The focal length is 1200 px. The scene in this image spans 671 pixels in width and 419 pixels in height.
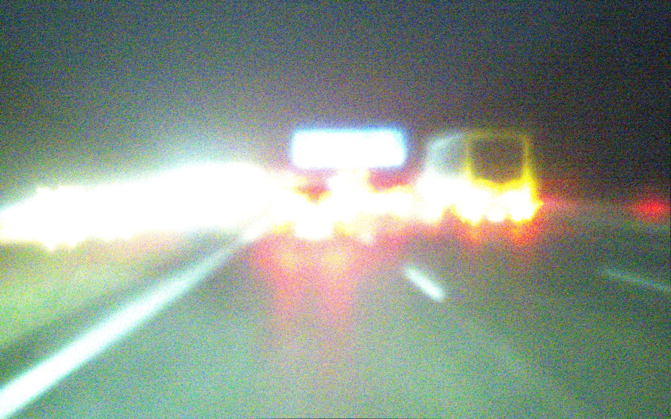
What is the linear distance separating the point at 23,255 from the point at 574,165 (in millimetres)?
36888

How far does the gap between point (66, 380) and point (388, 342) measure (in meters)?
3.55

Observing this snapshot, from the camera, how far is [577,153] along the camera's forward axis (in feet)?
156

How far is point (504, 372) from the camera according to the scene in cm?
1003

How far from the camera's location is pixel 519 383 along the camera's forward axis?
950cm

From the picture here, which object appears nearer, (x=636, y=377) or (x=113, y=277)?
(x=636, y=377)

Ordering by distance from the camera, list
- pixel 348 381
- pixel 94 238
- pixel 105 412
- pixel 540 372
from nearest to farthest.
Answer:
1. pixel 105 412
2. pixel 348 381
3. pixel 540 372
4. pixel 94 238

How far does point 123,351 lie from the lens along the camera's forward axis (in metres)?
11.3

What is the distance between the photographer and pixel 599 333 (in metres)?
12.8

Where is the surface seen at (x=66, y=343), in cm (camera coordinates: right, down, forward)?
(-251, 129, 1126)

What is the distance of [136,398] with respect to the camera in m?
8.72

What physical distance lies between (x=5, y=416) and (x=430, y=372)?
3583mm

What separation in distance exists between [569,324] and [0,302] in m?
6.15

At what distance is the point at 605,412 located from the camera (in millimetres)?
8174

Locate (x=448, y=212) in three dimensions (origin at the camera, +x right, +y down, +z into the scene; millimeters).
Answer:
(5619, 351, 58286)

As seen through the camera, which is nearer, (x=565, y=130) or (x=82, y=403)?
(x=82, y=403)

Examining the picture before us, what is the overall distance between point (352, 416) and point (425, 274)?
43.1ft

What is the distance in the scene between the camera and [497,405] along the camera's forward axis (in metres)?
8.46

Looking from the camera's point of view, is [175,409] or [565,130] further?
[565,130]

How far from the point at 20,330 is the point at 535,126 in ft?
124

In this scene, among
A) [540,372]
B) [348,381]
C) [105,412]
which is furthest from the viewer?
[540,372]

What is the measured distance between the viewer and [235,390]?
9.07 metres

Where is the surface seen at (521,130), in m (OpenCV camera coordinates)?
(7.51, -2.95, 47.68)
